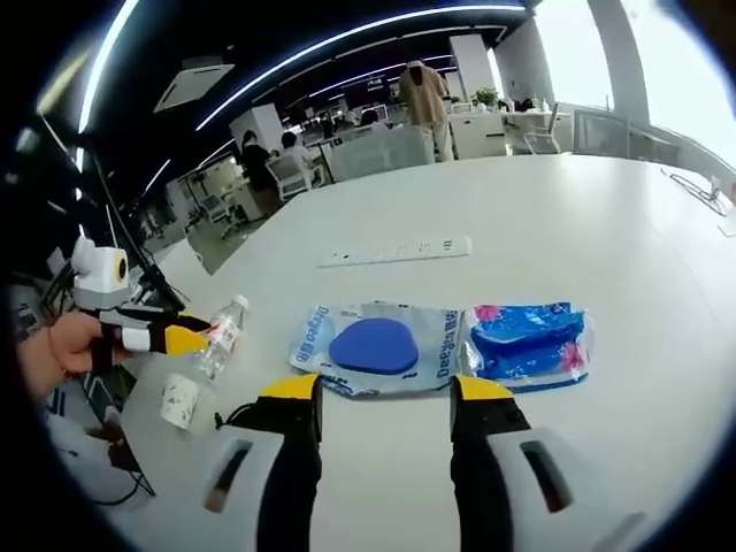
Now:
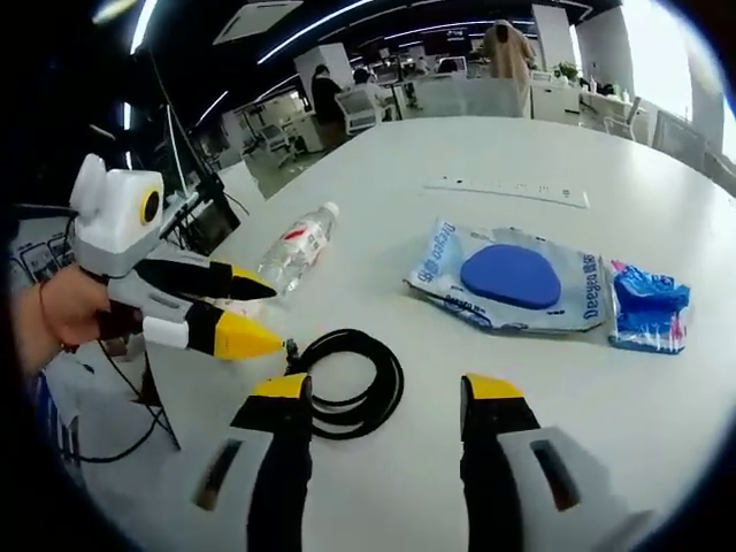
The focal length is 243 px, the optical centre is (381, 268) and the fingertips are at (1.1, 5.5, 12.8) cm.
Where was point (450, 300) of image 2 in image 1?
[320, 375]
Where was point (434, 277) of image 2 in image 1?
[309, 357]
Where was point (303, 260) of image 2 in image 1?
[222, 348]
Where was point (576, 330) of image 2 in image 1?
[428, 390]
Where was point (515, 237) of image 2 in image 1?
[380, 309]
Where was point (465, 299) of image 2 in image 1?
[330, 373]
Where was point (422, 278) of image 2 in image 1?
[299, 359]
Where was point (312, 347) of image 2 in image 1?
[230, 420]
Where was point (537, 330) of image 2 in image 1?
[391, 393]
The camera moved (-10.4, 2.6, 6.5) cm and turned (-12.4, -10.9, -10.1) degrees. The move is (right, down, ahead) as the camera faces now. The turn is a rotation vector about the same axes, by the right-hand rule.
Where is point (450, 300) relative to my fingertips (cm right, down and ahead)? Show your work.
Match in image 1: (320, 375)
Lens distortion: too large to triangulate
Depth by eye: about 22.9 cm
Right of the camera: about 6.7 cm
Down from the camera: about 3.2 cm
From the fingertips = (right, down, depth) - fingertips = (6.7, 3.2, 22.9) - (1.1, 5.5, 12.8) = (5.6, -2.3, 10.1) cm
Would closing now pinch that exact spot? no
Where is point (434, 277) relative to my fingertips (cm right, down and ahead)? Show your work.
Match in image 1: (309, 357)
Lens distortion: too large to triangulate
Depth by eye: about 25.2 cm
Right of the camera = (x - centre x) * depth / focal length = (434 - 381) * 25.2 / 243 = 5.5 cm
Down from the camera = (y - centre y) * depth / focal length = (277 - 268) * 25.2 / 243 = 0.9 cm
From the fingertips = (right, down, depth) - fingertips = (5.5, 0.9, 25.2) - (1.1, 5.5, 12.8) = (4.4, -4.6, 12.4) cm
Would closing now pinch that exact spot? no
